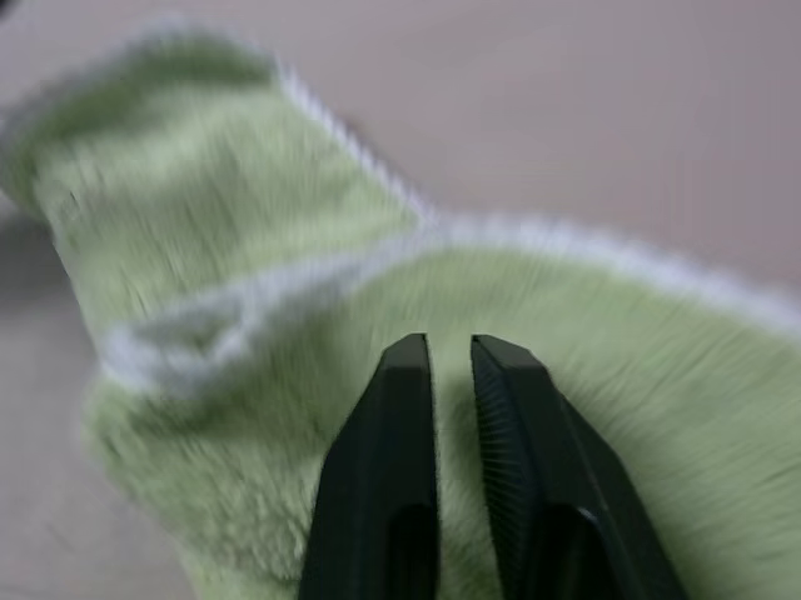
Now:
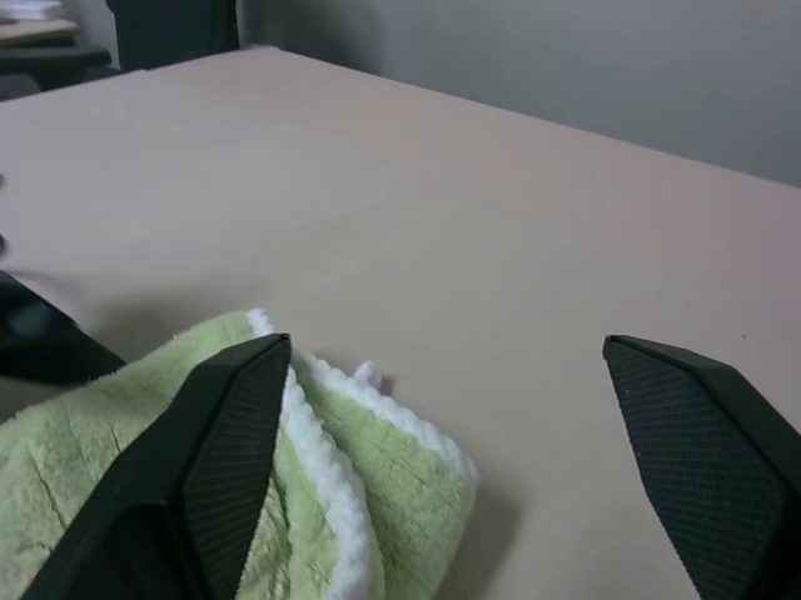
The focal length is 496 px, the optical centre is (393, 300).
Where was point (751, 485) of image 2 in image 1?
on the gripper
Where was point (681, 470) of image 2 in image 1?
on the gripper
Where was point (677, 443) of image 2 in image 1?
on the gripper
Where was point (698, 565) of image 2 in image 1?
on the gripper
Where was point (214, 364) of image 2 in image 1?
on the gripper
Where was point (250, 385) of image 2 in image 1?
on the gripper
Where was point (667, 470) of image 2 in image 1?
on the gripper
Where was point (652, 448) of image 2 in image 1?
on the gripper
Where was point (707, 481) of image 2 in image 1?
on the gripper
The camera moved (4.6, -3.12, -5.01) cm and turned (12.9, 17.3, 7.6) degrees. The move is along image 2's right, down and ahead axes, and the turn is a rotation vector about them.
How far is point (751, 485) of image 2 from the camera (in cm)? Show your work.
Match in image 1: it moves with the camera, so can't triangulate
Depth ≈ 6.2 cm
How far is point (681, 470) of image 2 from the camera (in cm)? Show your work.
Match in image 1: it moves with the camera, so can't triangulate
Depth ≈ 7.6 cm
